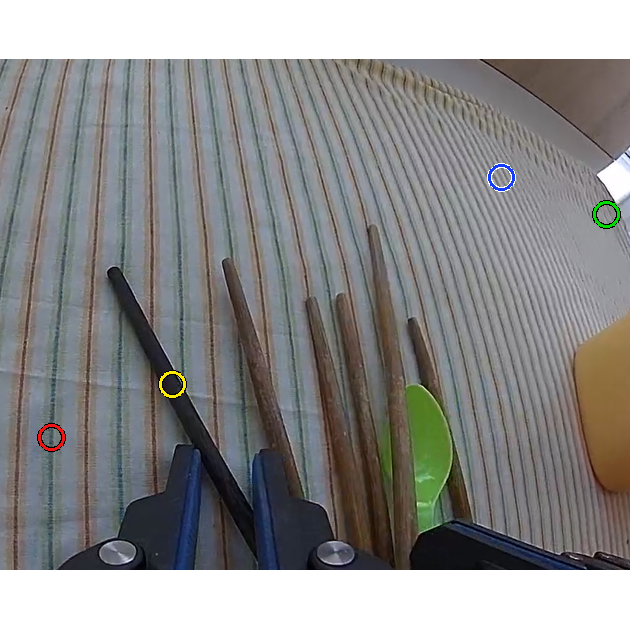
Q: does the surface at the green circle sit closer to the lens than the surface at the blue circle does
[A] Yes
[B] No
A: B
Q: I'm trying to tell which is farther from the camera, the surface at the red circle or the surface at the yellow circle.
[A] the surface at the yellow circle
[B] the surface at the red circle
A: A
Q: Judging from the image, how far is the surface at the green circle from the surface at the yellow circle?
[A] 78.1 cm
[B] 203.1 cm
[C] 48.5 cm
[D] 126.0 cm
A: C
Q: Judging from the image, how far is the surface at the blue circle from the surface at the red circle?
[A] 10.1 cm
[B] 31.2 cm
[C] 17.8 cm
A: B
